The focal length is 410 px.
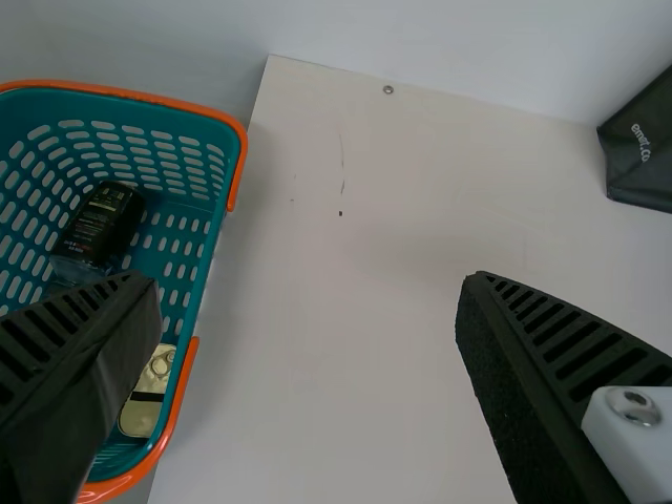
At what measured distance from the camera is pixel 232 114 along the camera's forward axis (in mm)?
670

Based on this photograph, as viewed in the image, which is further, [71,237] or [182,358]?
[71,237]

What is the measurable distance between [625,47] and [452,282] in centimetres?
35.8

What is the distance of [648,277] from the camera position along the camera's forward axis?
1.669 feet

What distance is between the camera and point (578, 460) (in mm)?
62

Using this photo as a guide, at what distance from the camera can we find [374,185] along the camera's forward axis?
500 millimetres

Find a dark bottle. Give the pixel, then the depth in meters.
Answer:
[101,227], 0.506 meters

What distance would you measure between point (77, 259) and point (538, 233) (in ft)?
1.845

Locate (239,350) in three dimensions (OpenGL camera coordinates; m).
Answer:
(-0.094, -0.103, -0.401)

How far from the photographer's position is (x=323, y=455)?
37.5cm

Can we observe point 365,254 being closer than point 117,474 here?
No

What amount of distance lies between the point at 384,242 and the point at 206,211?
286 mm

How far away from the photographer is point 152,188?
1.918 feet

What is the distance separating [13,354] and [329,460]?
13.86 inches

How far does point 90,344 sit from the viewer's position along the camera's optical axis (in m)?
0.081

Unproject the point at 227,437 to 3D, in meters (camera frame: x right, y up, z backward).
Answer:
(-0.099, -0.174, -0.369)

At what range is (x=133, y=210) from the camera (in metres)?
0.550

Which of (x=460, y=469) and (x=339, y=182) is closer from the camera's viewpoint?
(x=460, y=469)
